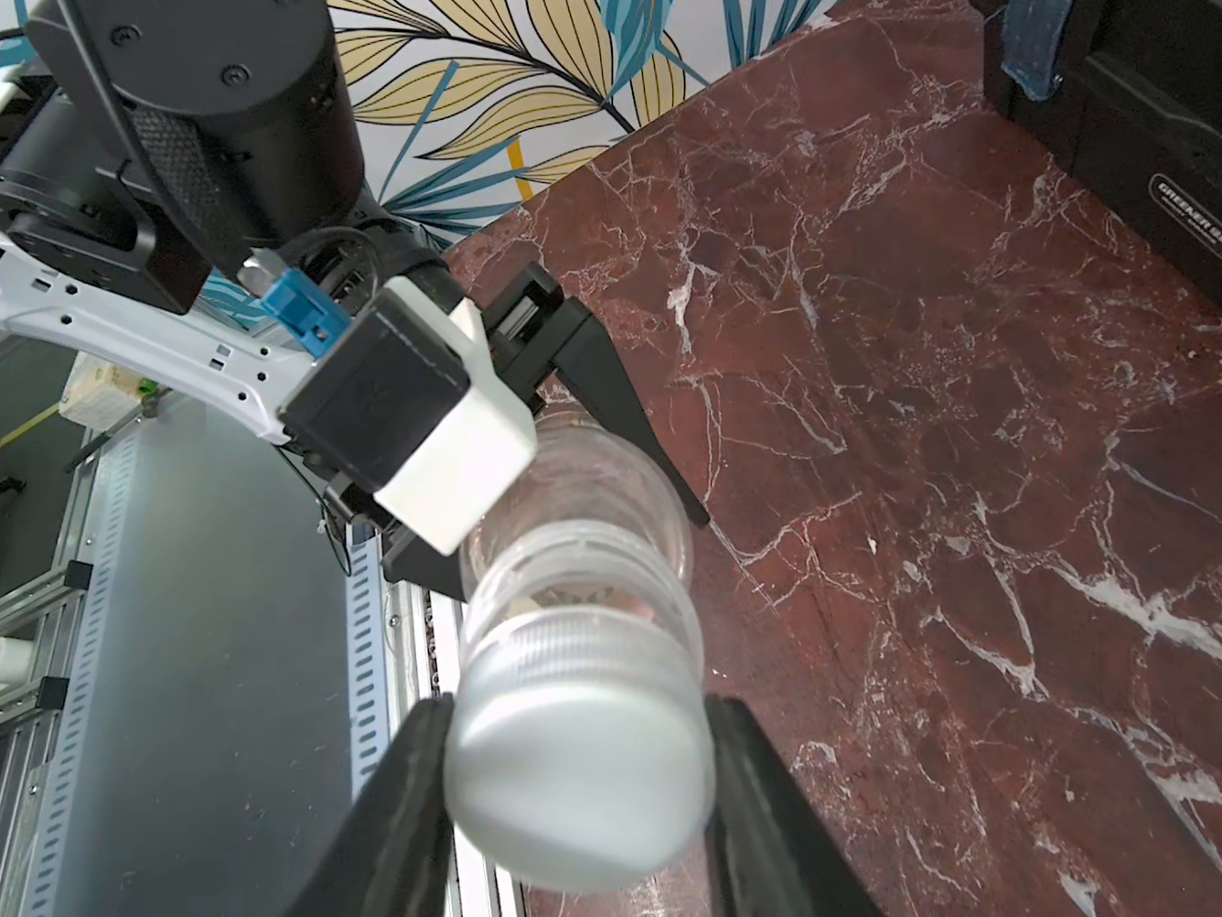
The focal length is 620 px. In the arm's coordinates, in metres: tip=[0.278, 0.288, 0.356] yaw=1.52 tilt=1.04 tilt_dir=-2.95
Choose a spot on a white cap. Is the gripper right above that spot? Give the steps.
White cap: at (576, 749)
Where the gripper would land: (587, 729)
Gap right in the image: about 0.006 m
Gap up in the image: about -0.003 m
Image right, in the arm's axes = (cos(yaw), sin(yaw)) = (cos(1.52), sin(1.52)) = (0.051, 0.999)
Image up, in the arm's axes = (-sin(yaw), cos(yaw)) = (-0.999, 0.051)
Move = gap right * image right + gap up * image up = 0.006 * (0.051, 0.999) + (-0.003) * (-0.999, 0.051) = (0.003, 0.006) m
New position = tip + move = (0.278, 0.288) + (0.003, 0.006) = (0.281, 0.294) m
Length of the move = sqrt(0.003^2 + 0.006^2) = 0.007 m
Lined up (within 0.02 m)? 0.007 < 0.02, so yes
